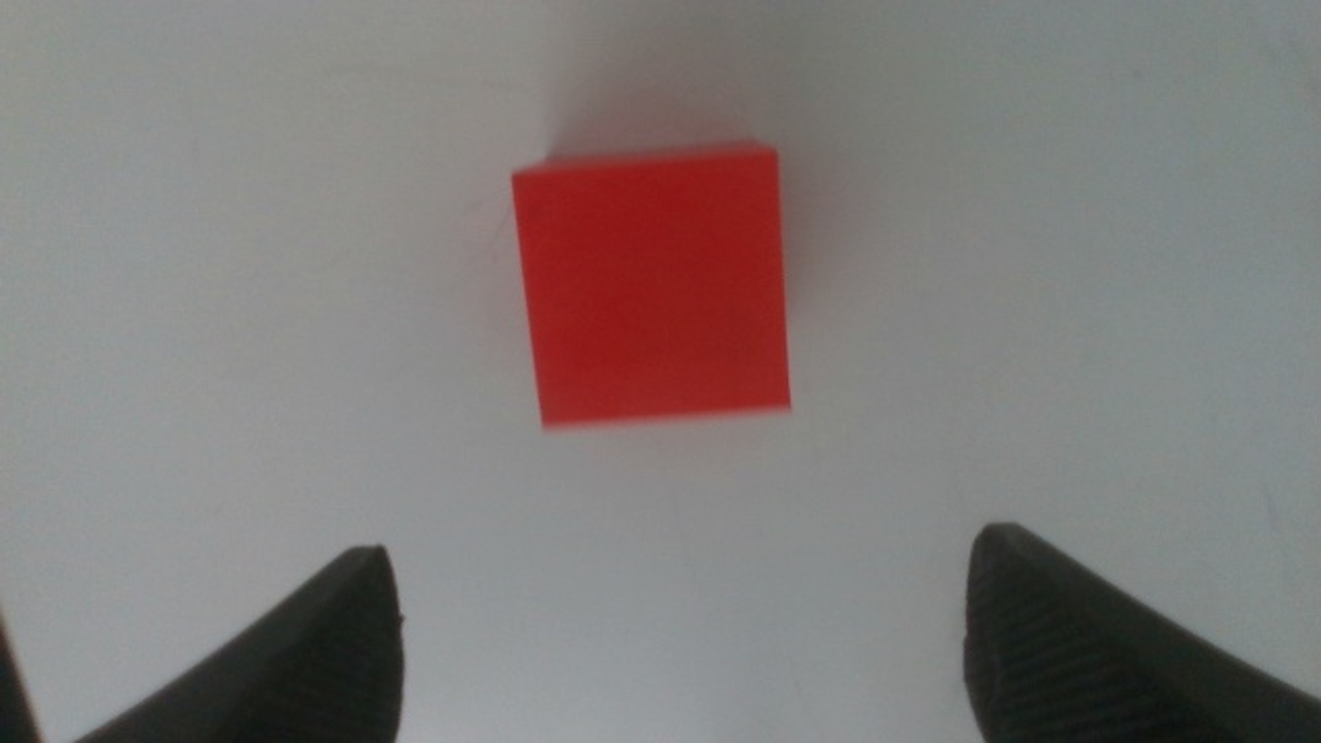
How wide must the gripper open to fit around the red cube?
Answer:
48 mm
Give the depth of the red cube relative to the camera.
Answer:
172 mm
